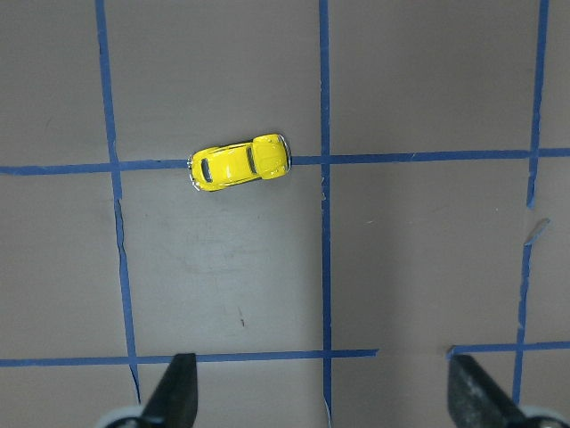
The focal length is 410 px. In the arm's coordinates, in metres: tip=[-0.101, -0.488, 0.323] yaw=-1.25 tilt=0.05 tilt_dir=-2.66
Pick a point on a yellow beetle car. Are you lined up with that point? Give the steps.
Yellow beetle car: at (218, 168)
Where the gripper would land: (295, 220)
Gap right in the image: about -0.086 m
Gap up in the image: about 0.062 m
Image right, in the arm's axes = (cos(yaw), sin(yaw)) = (cos(-1.25), sin(-1.25)) = (0.315, -0.949)
Image up, in the arm's axes = (-sin(yaw), cos(yaw)) = (0.949, 0.315)
Move = gap right * image right + gap up * image up = -0.086 * (0.315, -0.949) + 0.062 * (0.949, 0.315) = (0.032, 0.101) m
New position = tip + move = (-0.101, -0.488) + (0.032, 0.101) = (-0.069, -0.387) m
Distance to move = sqrt(0.032^2 + 0.101^2) = 0.106 m
Lined up (within 0.02 m)? 0.106 >= 0.02, so no
